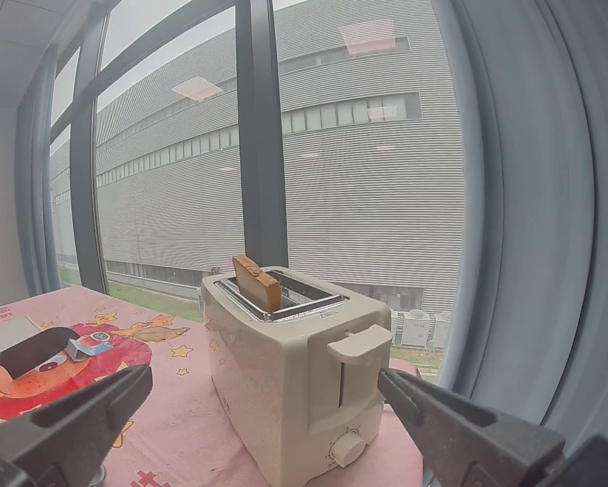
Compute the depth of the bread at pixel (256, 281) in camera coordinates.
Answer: around 0.21 metres
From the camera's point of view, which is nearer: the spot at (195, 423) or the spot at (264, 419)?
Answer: the spot at (264, 419)
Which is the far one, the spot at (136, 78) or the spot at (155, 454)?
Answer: the spot at (136, 78)
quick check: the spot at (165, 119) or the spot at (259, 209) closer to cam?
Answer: the spot at (259, 209)
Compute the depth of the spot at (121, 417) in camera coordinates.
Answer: around 0.06 metres
